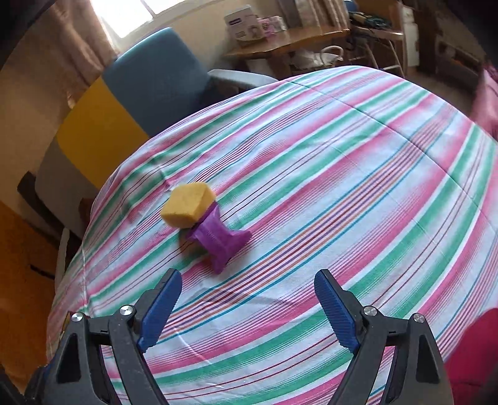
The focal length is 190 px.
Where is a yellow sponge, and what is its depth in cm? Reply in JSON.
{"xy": [190, 200], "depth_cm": 22.1}
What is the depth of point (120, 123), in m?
0.62
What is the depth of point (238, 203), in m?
0.24
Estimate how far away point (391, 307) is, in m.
0.12
